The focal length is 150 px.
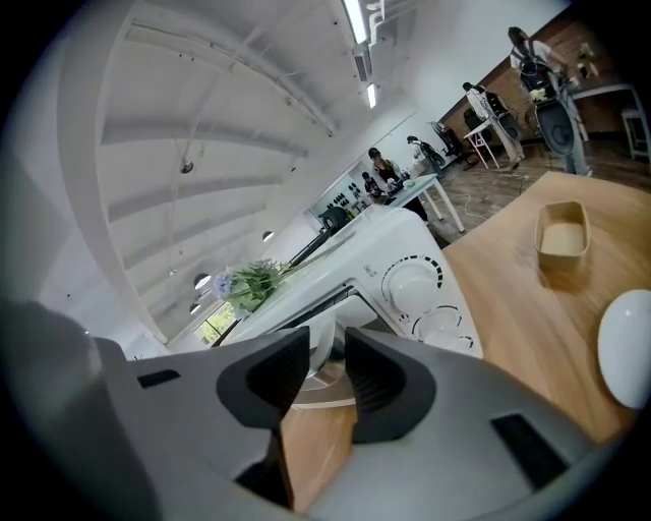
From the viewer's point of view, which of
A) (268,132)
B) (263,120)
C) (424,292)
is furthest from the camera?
(268,132)

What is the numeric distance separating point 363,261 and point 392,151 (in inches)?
243.34

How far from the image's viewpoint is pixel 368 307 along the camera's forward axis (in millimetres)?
132

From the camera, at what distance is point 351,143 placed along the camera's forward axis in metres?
4.838

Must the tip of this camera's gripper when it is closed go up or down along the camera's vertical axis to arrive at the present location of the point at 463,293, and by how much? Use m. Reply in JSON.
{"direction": "down", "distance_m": 0.034}

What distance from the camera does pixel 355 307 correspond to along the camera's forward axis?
13.4 centimetres

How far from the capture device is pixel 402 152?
447.3 cm

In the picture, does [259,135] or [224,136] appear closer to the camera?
[224,136]

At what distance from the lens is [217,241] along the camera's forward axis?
5.467 m

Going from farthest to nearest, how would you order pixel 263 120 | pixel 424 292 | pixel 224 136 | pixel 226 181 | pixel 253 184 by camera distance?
pixel 253 184 > pixel 226 181 > pixel 263 120 > pixel 224 136 > pixel 424 292

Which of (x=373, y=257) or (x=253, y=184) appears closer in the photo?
(x=373, y=257)

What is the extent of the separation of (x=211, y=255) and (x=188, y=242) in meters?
1.744

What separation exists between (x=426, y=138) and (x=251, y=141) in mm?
5306

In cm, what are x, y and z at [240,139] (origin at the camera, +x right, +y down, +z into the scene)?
(-183.8, -239.9, 247.9)

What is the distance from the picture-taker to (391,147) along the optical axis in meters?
4.509

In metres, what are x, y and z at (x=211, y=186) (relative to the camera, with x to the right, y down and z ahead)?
(-3.005, -1.749, 3.151)

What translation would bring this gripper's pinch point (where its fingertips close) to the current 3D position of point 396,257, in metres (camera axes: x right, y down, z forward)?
(0.060, -0.051, 0.010)

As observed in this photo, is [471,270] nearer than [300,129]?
Yes

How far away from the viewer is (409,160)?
178.96 inches

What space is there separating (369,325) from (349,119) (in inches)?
256.55

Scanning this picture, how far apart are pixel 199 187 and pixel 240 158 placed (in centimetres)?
123.1

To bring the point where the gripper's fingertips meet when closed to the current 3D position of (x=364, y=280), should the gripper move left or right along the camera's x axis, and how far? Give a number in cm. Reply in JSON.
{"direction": "right", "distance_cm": 3.7}

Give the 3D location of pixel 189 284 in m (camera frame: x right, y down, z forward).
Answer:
(-6.066, 1.266, 5.269)

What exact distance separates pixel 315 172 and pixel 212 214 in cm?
407.8

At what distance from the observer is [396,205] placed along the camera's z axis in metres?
1.703

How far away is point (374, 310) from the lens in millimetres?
135

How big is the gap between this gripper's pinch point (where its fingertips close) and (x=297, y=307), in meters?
0.053
